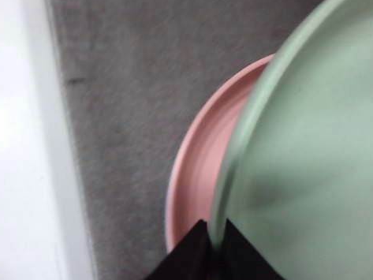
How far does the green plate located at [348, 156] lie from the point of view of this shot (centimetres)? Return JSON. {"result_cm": 14.5}
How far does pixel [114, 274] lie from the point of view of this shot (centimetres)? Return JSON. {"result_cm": 21.3}
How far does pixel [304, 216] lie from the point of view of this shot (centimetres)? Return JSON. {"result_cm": 14.4}
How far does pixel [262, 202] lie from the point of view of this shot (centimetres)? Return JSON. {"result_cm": 13.1}
